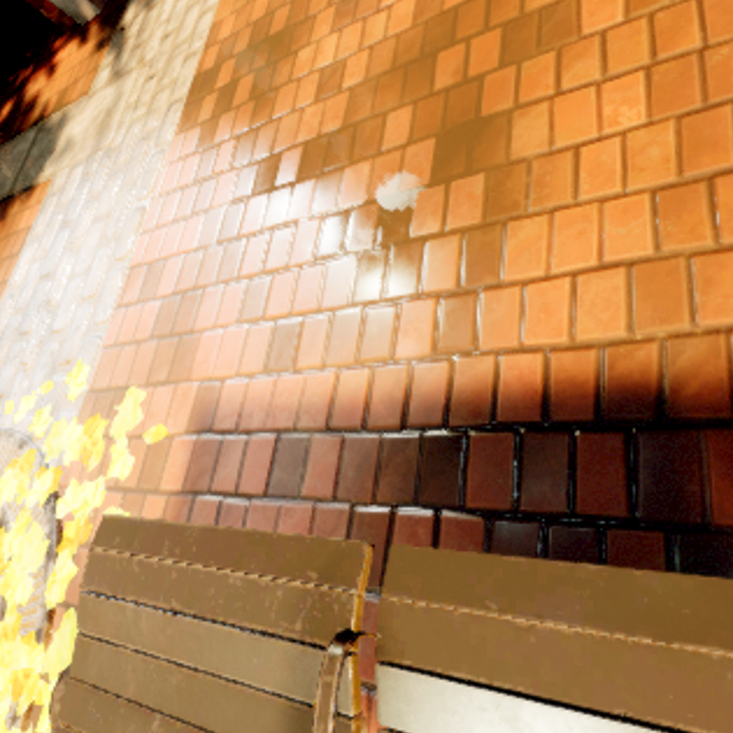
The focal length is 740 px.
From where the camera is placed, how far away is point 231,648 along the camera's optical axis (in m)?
1.39

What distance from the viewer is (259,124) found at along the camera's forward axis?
3.12 meters

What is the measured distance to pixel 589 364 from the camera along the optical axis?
72.4 inches

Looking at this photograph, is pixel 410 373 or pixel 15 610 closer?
pixel 410 373

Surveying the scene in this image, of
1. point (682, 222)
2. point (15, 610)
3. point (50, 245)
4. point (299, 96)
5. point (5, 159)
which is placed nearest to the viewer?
point (682, 222)

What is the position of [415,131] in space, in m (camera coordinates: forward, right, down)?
(2.49, 0.16, -0.81)

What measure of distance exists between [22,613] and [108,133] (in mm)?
2623

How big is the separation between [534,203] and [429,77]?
0.76m

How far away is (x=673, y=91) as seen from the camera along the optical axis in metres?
1.96

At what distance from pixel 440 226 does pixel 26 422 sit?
215 cm

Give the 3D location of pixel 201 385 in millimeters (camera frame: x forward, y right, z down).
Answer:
(2668, -601, 56)

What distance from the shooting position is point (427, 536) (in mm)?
1926

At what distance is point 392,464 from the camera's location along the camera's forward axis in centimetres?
207

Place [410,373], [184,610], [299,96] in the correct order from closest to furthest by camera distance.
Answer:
1. [184,610]
2. [410,373]
3. [299,96]

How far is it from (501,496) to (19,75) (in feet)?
19.9

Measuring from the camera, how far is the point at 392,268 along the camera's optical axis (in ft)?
7.61

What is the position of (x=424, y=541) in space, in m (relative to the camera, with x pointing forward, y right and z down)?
(1.93, 0.12, 0.39)

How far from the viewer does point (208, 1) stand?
3.96 m

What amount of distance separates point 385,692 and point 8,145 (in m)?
5.33

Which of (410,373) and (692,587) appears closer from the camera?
(692,587)

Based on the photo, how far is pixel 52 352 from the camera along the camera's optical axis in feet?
11.2

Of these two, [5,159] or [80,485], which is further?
[5,159]

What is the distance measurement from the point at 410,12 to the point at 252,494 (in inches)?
73.8
